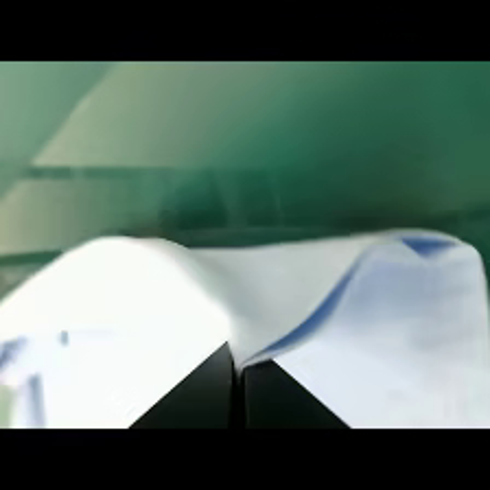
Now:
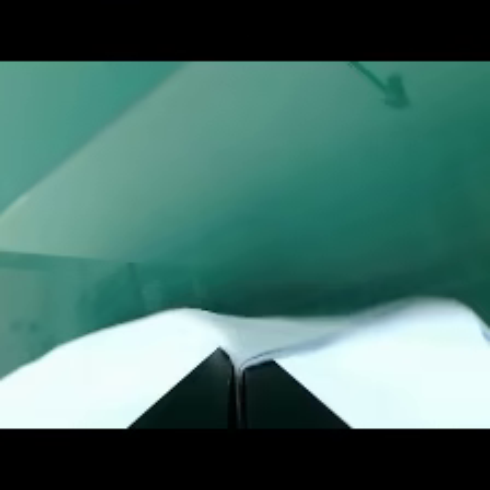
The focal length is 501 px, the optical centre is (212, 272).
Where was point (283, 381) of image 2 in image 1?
on the gripper
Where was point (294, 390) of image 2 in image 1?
on the gripper
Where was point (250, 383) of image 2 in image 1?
on the gripper
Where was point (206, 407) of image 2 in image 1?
on the gripper
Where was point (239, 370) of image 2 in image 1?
on the gripper
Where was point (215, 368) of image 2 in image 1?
on the gripper
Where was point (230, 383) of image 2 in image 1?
on the gripper
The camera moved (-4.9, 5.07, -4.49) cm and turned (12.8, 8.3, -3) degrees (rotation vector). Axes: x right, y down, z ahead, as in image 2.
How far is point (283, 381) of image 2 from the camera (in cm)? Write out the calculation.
In image 1: it moves with the camera, so can't triangulate
Estimated depth ≈ 12.9 cm
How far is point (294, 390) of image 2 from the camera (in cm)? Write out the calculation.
In image 1: it moves with the camera, so can't triangulate
Estimated depth ≈ 12.4 cm
